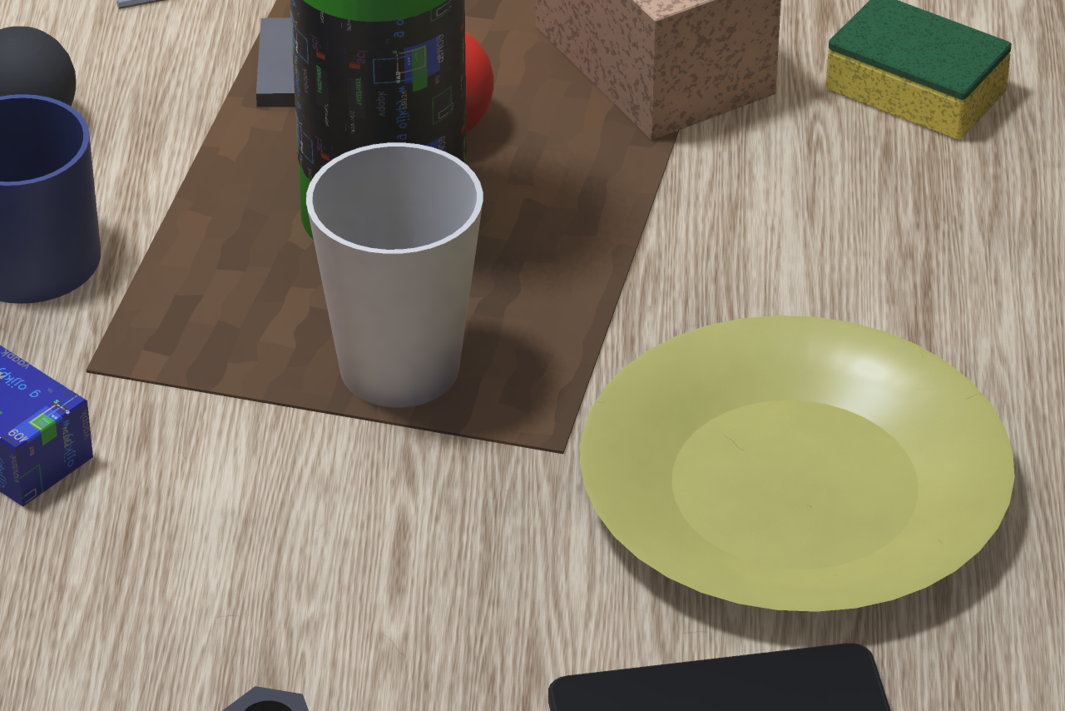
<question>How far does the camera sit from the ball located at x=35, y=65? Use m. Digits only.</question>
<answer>1.95</answer>
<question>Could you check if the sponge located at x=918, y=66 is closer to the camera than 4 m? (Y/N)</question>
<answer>Y.</answer>
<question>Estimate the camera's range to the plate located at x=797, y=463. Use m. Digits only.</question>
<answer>1.80</answer>
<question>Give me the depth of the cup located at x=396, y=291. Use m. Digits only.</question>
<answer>1.77</answer>
